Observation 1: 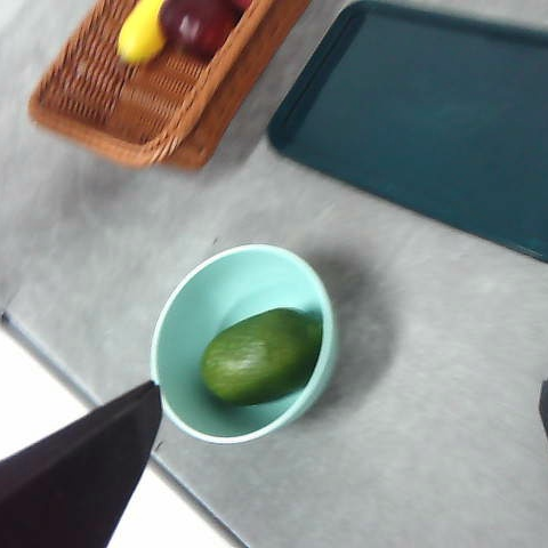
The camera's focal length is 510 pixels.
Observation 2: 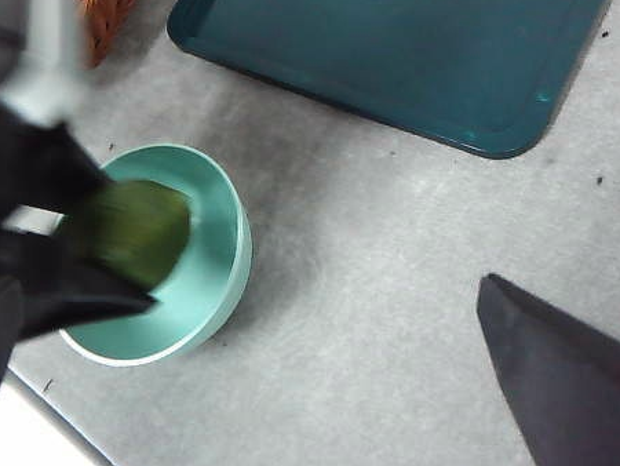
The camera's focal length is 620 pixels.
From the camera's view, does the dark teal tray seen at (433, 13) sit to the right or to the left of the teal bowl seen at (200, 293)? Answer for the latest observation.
Right.
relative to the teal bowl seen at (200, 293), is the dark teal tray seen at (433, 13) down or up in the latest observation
Up.
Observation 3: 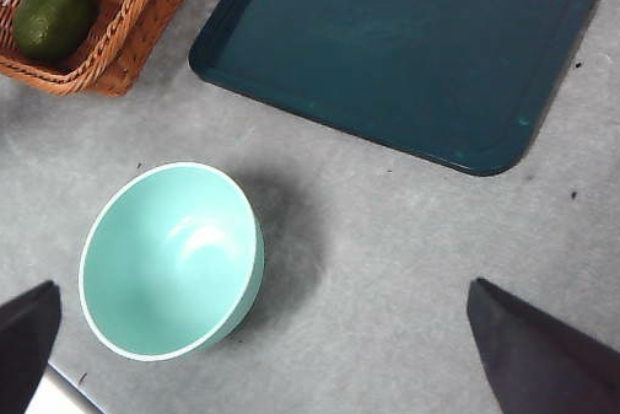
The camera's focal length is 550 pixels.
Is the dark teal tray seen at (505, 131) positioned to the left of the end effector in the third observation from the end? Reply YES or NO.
NO.
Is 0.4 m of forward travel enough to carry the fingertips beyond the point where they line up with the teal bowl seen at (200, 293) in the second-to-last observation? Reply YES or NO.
YES.
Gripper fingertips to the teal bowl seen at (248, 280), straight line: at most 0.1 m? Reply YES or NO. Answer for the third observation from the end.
NO.
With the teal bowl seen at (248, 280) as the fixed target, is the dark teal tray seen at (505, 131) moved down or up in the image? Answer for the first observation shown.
Down.
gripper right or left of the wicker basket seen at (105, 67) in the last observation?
Right.
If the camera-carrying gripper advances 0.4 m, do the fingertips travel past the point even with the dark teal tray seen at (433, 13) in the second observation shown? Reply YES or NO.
YES.
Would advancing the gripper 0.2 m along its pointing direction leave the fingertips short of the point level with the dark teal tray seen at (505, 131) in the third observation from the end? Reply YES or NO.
YES.
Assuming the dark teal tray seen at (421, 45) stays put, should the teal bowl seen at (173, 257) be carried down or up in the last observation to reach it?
Up.
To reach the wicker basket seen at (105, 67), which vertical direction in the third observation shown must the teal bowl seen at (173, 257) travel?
Up.
